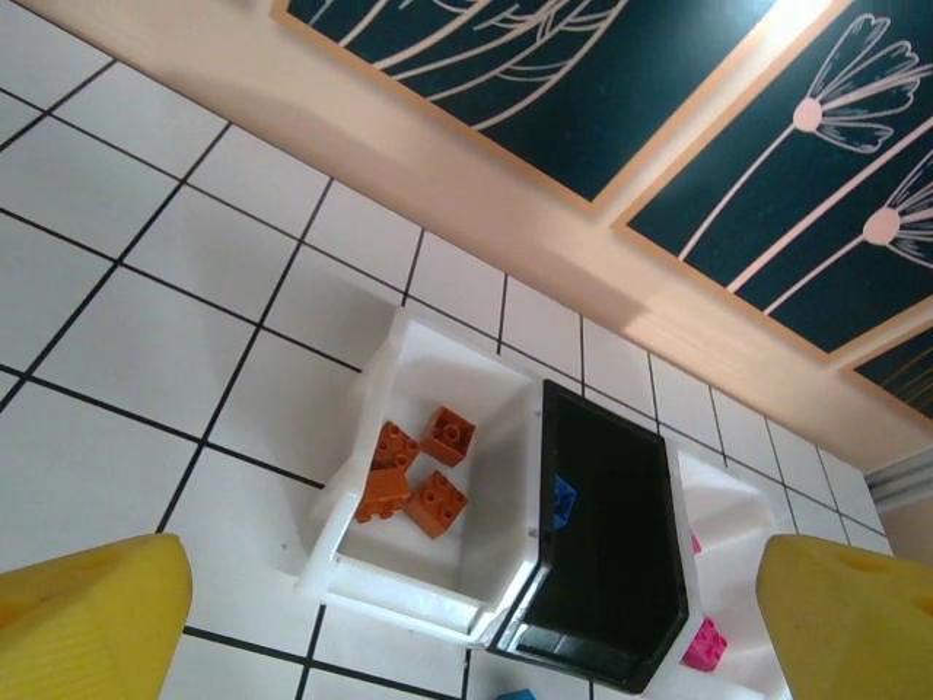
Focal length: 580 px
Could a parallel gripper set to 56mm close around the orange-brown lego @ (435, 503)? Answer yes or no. yes
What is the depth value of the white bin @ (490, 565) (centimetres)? approx. 35.7cm
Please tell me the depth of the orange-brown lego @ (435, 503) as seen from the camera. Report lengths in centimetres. approx. 38.8cm
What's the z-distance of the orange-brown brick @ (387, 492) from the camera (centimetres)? approx. 35.8cm
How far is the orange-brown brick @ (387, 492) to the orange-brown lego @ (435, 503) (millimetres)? approx. 44mm
